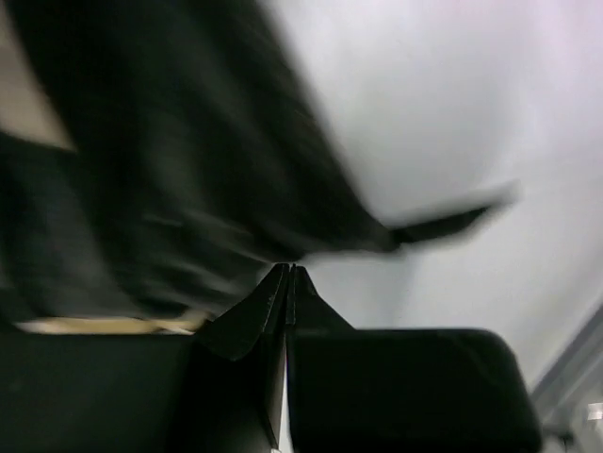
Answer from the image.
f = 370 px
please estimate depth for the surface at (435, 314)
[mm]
305mm
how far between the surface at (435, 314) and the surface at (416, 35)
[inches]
8.1in
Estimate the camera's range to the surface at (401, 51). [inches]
8.7in
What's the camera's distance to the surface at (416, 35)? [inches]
8.4in
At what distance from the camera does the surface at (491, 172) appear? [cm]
24.5cm
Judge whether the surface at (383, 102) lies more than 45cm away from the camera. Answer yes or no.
no
